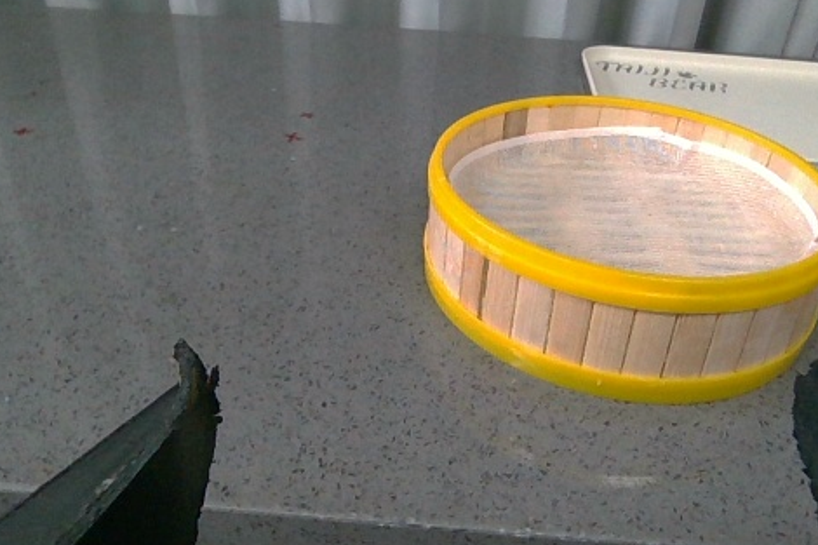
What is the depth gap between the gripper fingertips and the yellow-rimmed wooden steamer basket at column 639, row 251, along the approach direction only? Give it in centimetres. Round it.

24 cm or so.

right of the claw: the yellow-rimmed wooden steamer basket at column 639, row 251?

yes

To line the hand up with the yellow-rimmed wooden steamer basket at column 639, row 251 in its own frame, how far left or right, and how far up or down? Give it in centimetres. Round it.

It's 10 cm right and 12 cm down in the gripper's frame.

